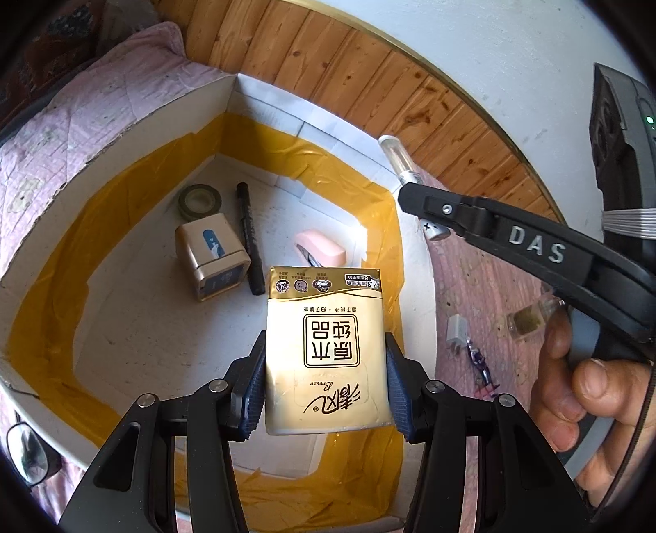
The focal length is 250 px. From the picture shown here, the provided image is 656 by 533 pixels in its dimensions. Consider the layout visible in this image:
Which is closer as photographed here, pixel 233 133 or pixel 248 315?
pixel 248 315

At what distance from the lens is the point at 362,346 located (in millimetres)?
101

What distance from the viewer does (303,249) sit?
26.2cm

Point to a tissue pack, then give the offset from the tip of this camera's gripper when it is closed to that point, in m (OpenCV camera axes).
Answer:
(325, 352), offset (0.001, -0.002, -0.032)

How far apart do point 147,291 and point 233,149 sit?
0.623ft

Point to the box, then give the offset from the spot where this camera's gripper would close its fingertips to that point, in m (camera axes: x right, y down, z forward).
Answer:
(150, 307), offset (-0.146, -0.005, 0.045)

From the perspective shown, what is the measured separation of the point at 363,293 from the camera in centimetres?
11.3

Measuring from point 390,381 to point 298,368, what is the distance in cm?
3.8

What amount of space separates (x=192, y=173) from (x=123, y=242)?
11.8 centimetres

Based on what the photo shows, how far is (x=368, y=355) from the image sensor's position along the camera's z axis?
0.100m

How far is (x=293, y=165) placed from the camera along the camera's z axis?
0.273 meters

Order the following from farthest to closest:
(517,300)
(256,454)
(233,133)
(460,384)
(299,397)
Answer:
(517,300)
(460,384)
(233,133)
(256,454)
(299,397)

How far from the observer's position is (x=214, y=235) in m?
0.183

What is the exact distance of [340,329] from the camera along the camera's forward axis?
0.103m

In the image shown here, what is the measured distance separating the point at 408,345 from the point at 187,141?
25.2 cm

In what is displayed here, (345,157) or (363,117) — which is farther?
(363,117)

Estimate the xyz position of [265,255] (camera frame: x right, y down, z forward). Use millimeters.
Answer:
(-60, -16, 253)

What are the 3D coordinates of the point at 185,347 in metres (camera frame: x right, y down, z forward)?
(-0.113, 0.061, 0.177)

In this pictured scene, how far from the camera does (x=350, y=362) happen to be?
9.8cm
